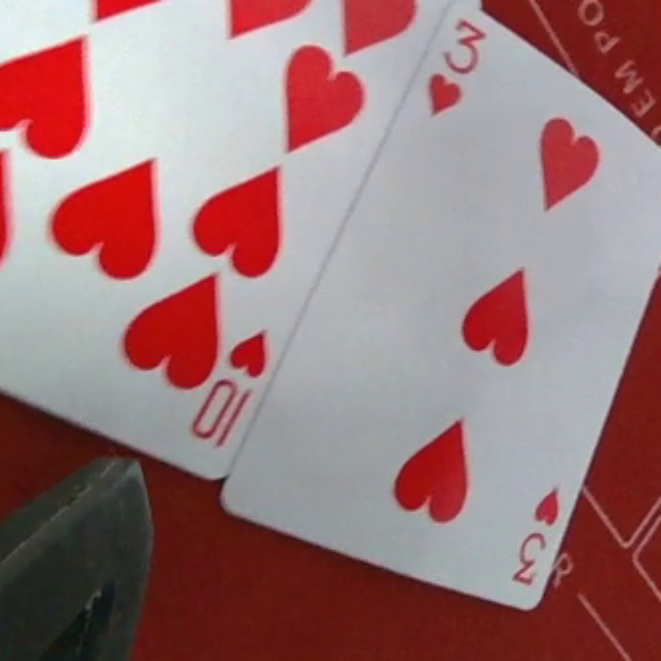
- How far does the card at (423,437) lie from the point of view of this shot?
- About 4.8 in
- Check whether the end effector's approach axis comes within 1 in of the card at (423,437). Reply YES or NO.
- YES
